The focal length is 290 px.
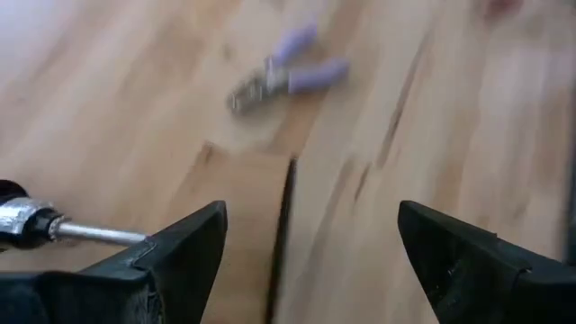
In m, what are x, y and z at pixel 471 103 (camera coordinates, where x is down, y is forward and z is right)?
(-0.079, 0.369, 0.231)

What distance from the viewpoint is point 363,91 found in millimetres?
335

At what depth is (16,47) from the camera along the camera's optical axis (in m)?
0.262

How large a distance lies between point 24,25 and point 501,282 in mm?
388

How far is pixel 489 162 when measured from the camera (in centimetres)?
35.2

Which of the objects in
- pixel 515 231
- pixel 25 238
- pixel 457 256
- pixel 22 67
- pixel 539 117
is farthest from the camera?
pixel 539 117

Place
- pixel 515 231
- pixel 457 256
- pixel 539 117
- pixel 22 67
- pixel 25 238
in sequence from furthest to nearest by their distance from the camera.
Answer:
pixel 539 117
pixel 515 231
pixel 22 67
pixel 25 238
pixel 457 256

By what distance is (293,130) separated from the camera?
30.4 centimetres

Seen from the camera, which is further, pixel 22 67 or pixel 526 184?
pixel 526 184

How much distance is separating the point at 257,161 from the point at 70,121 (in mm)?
171

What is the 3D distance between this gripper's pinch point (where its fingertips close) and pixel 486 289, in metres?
0.057

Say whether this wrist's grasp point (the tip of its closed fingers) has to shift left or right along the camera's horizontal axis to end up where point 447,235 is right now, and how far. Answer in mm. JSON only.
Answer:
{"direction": "right", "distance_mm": 32}

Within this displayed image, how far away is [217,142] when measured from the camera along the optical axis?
0.928 ft

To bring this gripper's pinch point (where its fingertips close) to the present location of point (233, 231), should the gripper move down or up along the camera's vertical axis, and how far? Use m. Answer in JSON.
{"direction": "down", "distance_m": 0.042}

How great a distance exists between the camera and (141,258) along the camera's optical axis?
0.211 ft

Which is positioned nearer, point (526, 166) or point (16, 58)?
point (16, 58)

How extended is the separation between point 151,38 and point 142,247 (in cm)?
28.7

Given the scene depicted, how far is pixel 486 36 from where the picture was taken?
407mm

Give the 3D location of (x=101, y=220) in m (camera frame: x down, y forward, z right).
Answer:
(0.046, 0.245, -0.160)

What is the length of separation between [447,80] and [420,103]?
2.31 inches

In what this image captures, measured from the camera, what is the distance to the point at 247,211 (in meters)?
0.273

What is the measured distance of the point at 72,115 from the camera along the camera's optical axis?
0.849 ft

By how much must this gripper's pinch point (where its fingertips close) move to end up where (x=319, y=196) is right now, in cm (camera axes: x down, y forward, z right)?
(1.2, 18.3, 1.9)

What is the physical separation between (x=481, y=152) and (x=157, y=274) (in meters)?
0.394

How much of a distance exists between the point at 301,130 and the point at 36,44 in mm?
261

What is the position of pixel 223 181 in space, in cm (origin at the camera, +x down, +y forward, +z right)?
(1.5, 27.5, -6.3)

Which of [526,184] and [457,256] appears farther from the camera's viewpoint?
[526,184]
